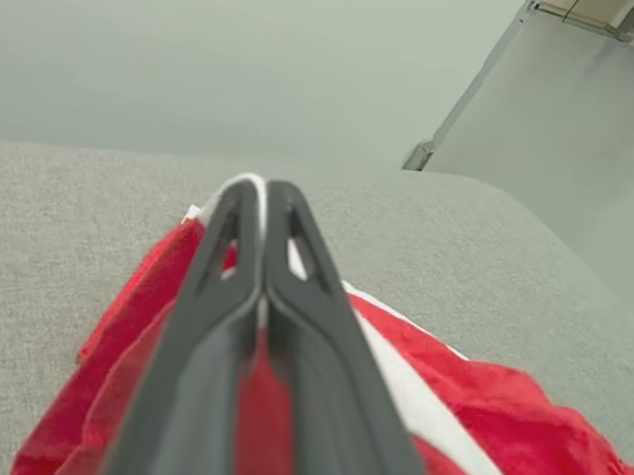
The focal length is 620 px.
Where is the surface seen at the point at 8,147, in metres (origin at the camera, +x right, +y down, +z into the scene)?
(-0.195, -0.056, 0.365)

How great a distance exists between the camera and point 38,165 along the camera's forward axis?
0.37 metres

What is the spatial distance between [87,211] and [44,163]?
0.174 ft

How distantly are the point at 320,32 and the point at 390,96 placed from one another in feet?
0.57

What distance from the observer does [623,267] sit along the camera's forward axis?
1.63m

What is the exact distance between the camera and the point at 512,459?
13.20 inches

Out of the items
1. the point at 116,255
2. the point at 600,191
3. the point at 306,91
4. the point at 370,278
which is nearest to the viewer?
the point at 116,255

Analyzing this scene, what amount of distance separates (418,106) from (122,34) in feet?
1.51

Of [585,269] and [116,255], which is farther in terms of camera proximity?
[585,269]

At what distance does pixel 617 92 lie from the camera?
2961 millimetres

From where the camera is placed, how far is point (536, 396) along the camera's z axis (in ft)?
1.18

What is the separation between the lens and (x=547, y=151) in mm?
2046

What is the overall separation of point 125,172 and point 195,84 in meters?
0.36

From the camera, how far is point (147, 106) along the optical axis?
2.361 feet

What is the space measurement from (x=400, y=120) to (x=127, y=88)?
0.42 metres

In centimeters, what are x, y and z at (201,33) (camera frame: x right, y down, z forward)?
(-13.1, -23.6, 67.9)

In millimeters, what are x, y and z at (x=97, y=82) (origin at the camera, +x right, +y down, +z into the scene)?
(-251, -178, 668)

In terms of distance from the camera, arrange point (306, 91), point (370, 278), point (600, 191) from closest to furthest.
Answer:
point (370, 278) → point (306, 91) → point (600, 191)

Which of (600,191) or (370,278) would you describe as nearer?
(370,278)

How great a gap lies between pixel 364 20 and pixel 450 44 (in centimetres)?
15.5

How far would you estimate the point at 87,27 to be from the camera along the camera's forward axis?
61.3cm

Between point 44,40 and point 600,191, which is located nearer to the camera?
point 44,40

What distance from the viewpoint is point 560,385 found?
17.22 inches
